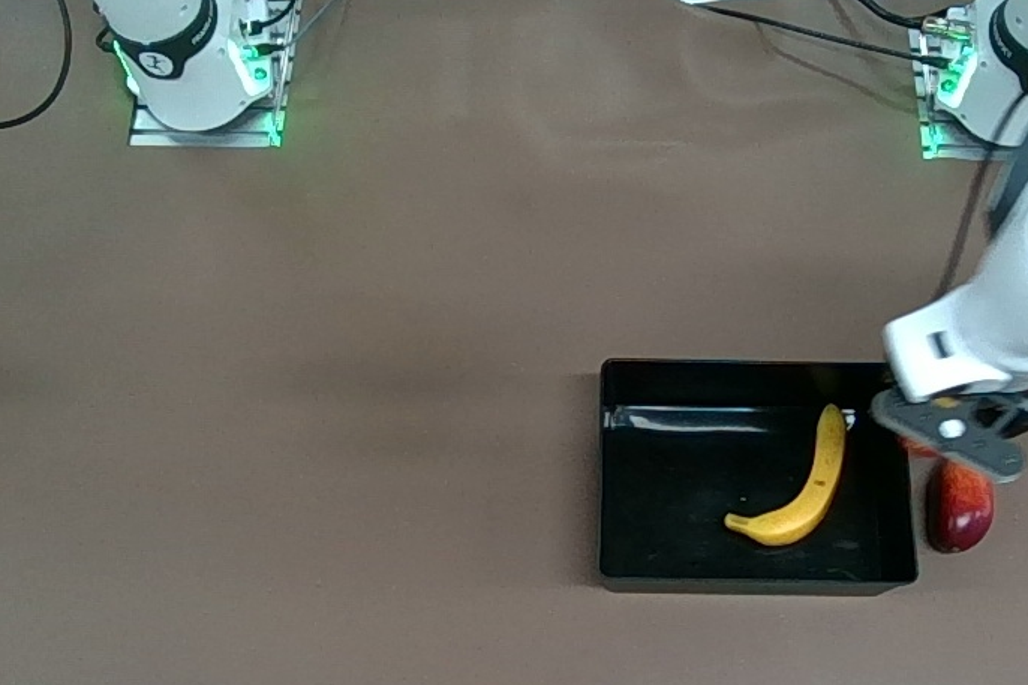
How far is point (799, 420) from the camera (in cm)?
113.1
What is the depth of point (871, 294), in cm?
119.0
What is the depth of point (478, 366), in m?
1.163
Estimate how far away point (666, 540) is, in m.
1.085
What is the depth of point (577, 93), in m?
1.274
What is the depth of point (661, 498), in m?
1.099
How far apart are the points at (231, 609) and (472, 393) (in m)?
0.360
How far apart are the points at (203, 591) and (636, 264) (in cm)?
63.3
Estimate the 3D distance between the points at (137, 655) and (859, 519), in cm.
80.3
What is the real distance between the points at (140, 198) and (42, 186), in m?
0.128
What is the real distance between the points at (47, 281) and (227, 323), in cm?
23.2
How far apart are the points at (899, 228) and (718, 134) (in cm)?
26.1
